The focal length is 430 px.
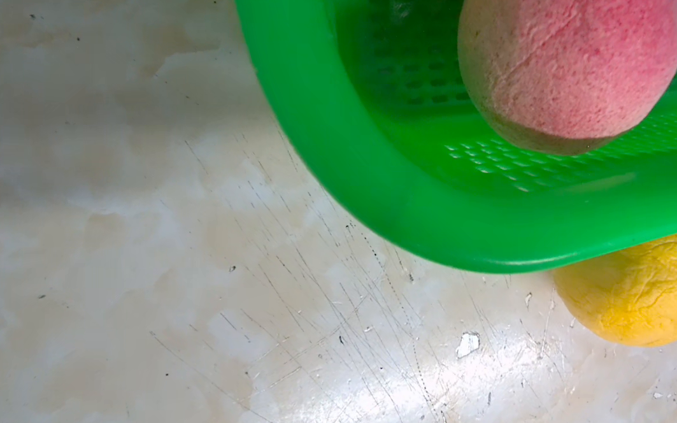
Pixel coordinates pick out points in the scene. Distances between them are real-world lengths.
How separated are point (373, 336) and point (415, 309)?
0.023 meters

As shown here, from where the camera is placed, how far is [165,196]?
0.179 meters

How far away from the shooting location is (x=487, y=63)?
118 mm

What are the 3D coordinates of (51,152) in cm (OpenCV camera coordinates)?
(-9.4, -1.8, 17.3)

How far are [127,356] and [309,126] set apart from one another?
135mm

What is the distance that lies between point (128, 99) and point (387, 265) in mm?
114

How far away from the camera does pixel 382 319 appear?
0.197 m

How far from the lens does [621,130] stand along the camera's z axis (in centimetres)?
11.7

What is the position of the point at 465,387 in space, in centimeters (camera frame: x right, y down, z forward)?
(6.6, 8.5, 20.8)

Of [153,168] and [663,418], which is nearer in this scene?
[153,168]

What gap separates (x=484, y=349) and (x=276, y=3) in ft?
0.592

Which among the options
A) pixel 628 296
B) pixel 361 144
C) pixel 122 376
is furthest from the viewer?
pixel 122 376

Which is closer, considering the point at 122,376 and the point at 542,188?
the point at 542,188

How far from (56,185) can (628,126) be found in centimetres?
19.2

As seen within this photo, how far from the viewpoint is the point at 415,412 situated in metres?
0.205

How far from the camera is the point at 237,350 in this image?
189 millimetres

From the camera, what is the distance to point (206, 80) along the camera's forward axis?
0.579 ft

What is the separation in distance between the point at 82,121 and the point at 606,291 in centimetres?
20.6

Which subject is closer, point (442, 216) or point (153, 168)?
point (442, 216)

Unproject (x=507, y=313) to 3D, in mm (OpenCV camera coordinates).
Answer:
(88, 50, 207)

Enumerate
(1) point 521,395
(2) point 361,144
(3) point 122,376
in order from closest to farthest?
1. (2) point 361,144
2. (3) point 122,376
3. (1) point 521,395

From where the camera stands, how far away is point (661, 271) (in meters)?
0.145

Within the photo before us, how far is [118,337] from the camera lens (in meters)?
0.181
